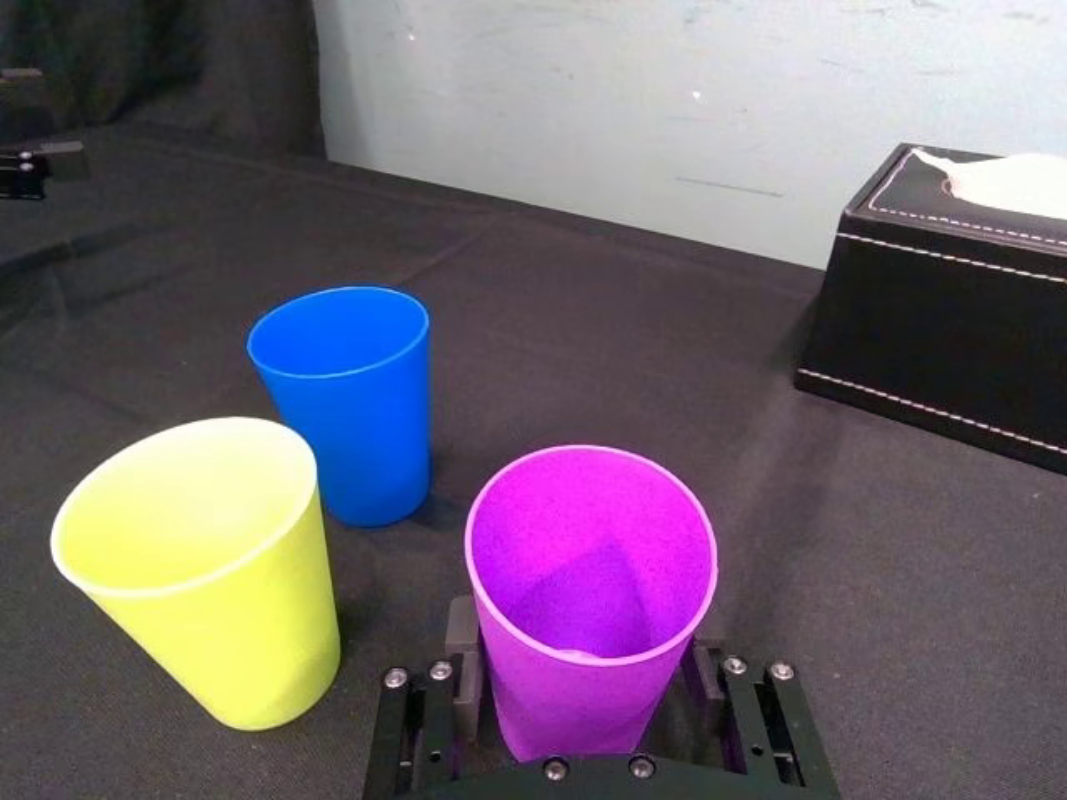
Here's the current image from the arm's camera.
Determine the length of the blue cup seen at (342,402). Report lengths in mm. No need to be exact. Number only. 92
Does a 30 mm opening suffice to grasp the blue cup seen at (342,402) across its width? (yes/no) No
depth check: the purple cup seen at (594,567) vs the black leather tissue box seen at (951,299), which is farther black leather tissue box
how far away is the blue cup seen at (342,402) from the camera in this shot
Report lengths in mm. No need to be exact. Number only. 221
